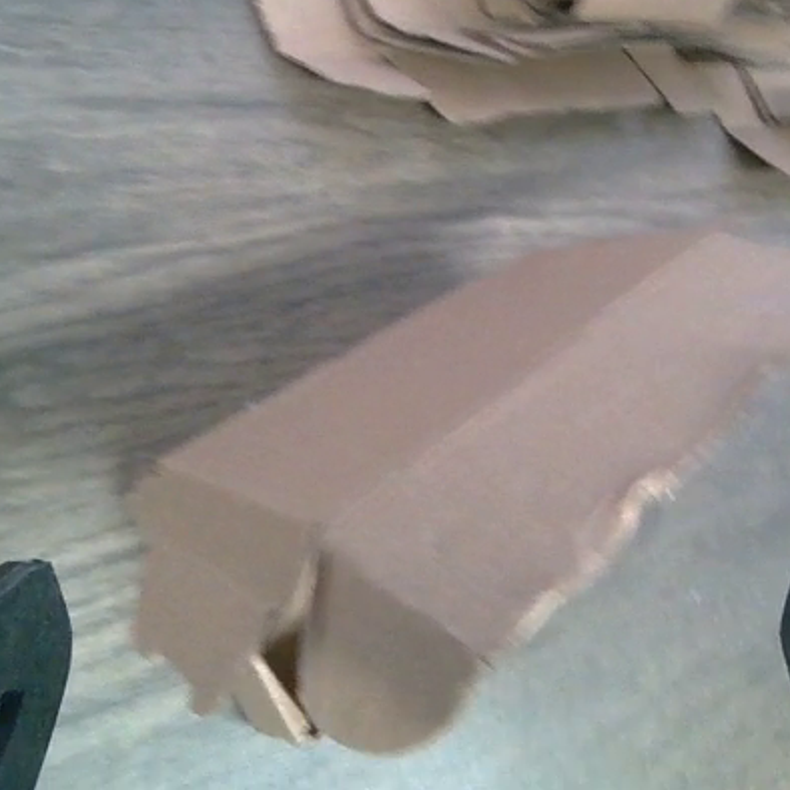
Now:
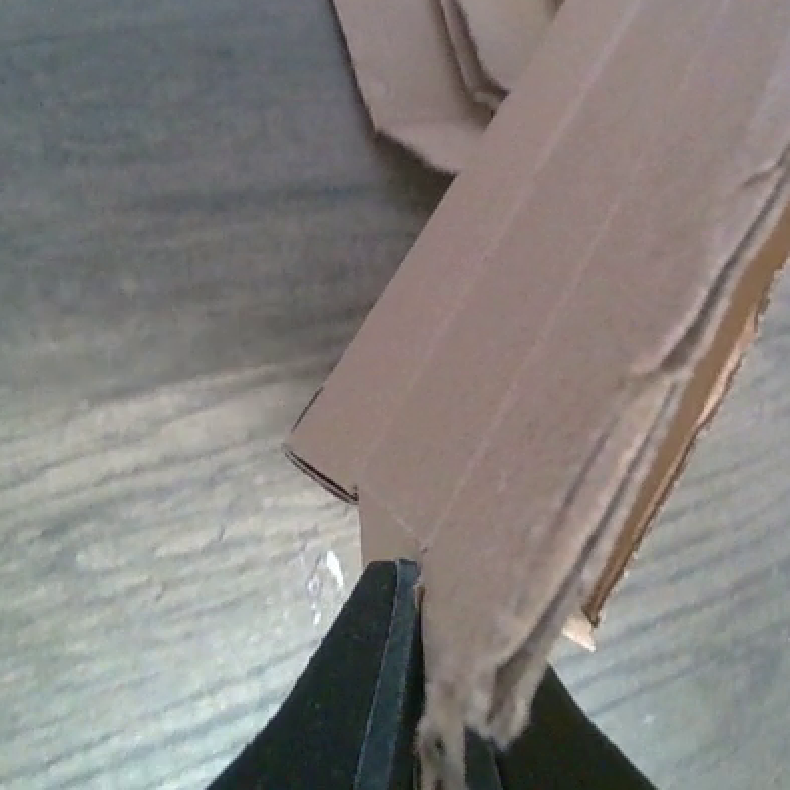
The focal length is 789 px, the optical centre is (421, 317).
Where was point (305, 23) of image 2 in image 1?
out of view
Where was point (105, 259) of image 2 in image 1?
[36, 143]
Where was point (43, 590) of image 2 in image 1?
out of view
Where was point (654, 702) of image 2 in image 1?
hidden
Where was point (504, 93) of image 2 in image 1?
[389, 29]
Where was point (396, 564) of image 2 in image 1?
on the gripper
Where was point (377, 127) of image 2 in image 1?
[280, 52]
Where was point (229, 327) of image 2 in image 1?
[152, 207]
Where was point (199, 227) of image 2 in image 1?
[122, 123]
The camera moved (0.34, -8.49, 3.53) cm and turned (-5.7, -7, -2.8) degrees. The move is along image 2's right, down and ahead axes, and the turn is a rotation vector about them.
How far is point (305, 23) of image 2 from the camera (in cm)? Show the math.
Same point in image 1: out of view, so can't triangulate
Depth ≈ 33.1 cm
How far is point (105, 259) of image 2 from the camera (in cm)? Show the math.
Same point in image 1: (36, 143)
Lens distortion: small
Corrected for the turn = (36, 143) rotated by (5.7, 7, 2.8) degrees = (151, 53)
Parallax in y = 53 - 259 = -206 px
Pixels from centre = 53 - 317 = -264 px
Depth = (focal length * move down - pixels from centre * move ahead) / parallax = (789 * (-8.49) - (-264) * 3.53) / (-206) = (-6698.61 - (-931.92)) / (-206) = -5766.69 / (-206) = 28.0 cm
